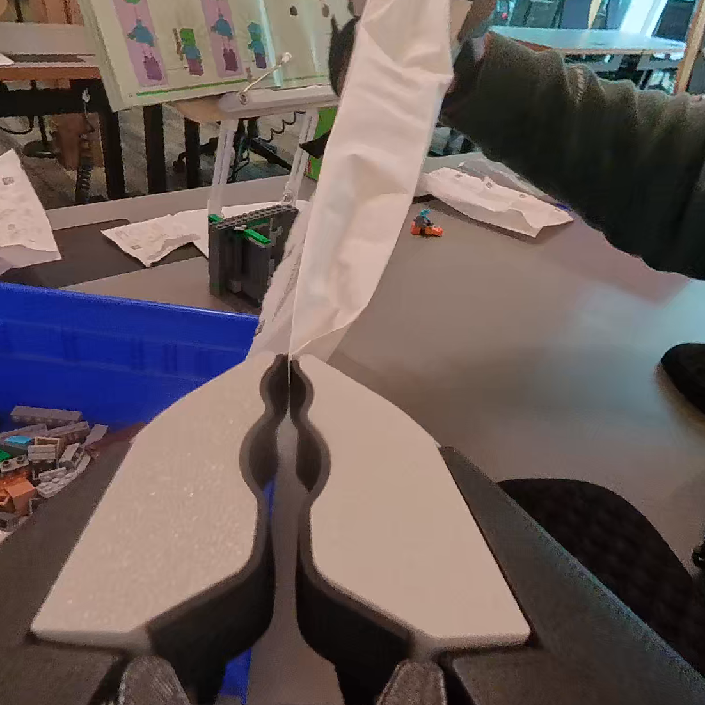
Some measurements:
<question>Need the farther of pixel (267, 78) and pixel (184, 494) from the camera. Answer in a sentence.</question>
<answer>Out of pixel (267, 78) and pixel (184, 494), the one further from the camera is pixel (267, 78).</answer>
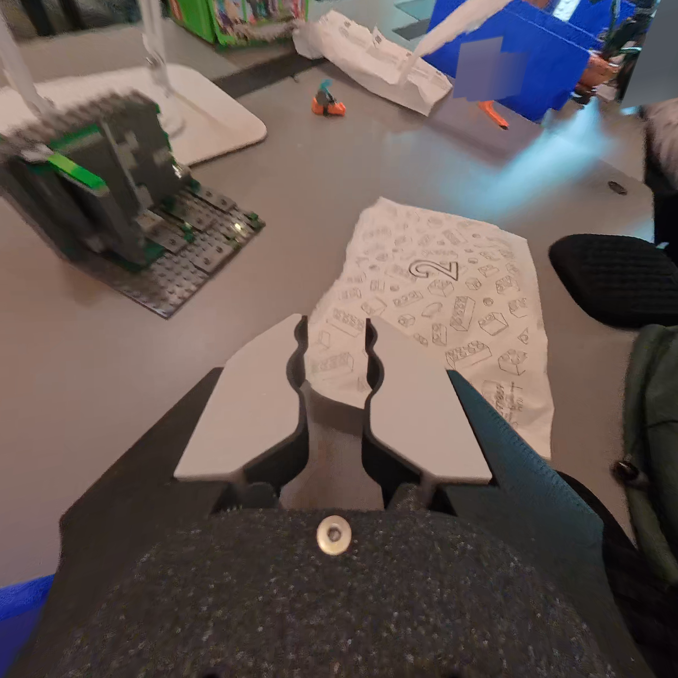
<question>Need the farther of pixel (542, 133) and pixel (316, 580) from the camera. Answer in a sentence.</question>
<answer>Out of pixel (542, 133) and pixel (316, 580), the one further from the camera is pixel (542, 133).</answer>
